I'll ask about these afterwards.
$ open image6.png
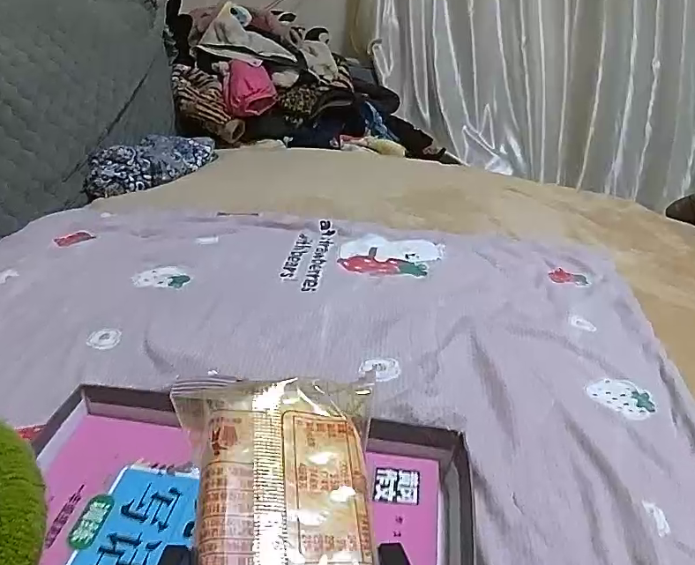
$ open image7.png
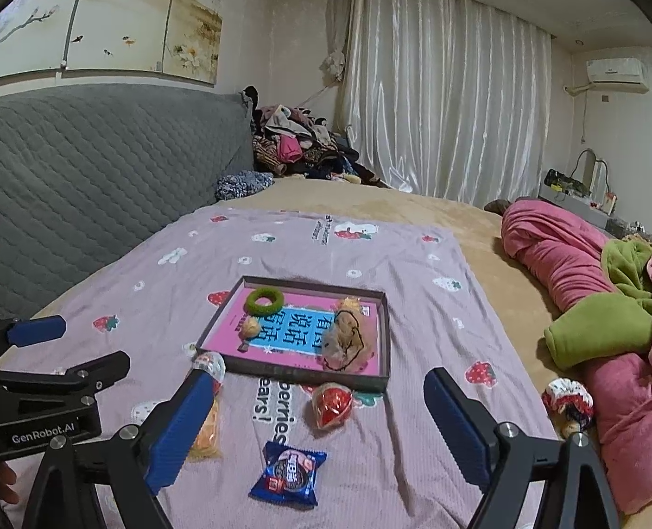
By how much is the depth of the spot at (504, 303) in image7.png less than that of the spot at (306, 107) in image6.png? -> 1.15 metres.
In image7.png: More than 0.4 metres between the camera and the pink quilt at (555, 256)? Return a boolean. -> True
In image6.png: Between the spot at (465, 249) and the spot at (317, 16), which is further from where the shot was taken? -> The spot at (317, 16).
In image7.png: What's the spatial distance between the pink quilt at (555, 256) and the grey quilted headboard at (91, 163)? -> 1.40 metres.
